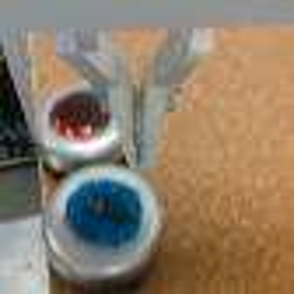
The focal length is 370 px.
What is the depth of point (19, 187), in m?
1.68
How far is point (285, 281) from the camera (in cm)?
22.5
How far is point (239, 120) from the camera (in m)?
0.30
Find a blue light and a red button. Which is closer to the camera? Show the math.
Blue light: pixel (103, 215), depth ≈ 19.9 cm
Red button: pixel (78, 117), depth ≈ 24.2 cm
Comparison: 19.9 < 24.2
Answer: blue light
